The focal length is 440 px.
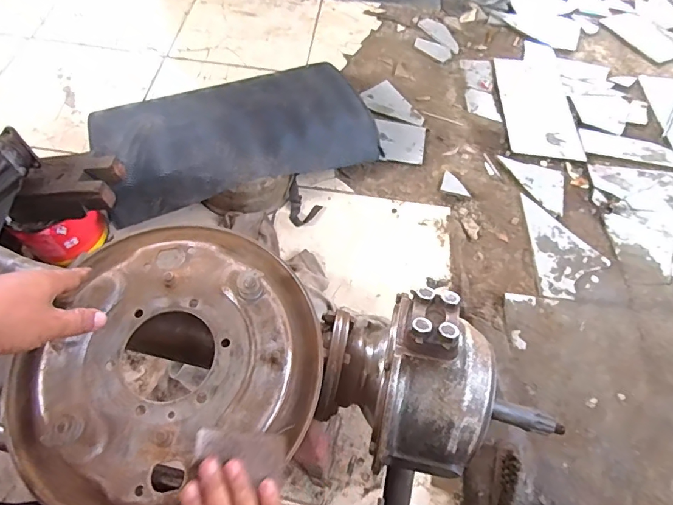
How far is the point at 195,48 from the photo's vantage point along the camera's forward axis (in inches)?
47.57

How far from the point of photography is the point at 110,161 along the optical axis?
28.10 inches

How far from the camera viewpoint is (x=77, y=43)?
1181 mm

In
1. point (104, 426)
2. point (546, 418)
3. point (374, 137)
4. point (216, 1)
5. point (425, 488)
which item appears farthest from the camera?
point (216, 1)

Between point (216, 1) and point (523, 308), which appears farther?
point (216, 1)

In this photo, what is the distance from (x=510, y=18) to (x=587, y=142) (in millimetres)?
562

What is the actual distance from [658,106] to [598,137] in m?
0.258

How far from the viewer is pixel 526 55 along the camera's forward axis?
1.340 m

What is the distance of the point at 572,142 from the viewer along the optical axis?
3.775ft

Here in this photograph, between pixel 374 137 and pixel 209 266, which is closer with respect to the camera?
pixel 209 266

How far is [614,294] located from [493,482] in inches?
19.46

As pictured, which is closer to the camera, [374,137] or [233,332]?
[233,332]

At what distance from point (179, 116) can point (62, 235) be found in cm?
33.8

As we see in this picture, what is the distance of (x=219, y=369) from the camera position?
17.06 inches

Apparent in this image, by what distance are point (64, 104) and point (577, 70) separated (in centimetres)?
142.8

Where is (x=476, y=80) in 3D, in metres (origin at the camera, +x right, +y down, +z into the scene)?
(0.401, -0.503, 1.281)

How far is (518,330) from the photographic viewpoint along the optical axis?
874 millimetres

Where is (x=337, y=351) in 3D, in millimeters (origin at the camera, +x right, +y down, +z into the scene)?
(-1, 104, 464)

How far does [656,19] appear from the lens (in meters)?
1.513

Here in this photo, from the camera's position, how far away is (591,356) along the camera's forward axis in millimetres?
868

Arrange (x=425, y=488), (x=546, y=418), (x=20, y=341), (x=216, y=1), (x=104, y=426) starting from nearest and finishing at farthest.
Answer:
(x=20, y=341)
(x=104, y=426)
(x=546, y=418)
(x=425, y=488)
(x=216, y=1)

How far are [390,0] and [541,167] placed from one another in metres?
0.754

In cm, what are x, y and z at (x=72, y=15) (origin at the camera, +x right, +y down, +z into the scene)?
(-79.3, -71.0, 123.1)
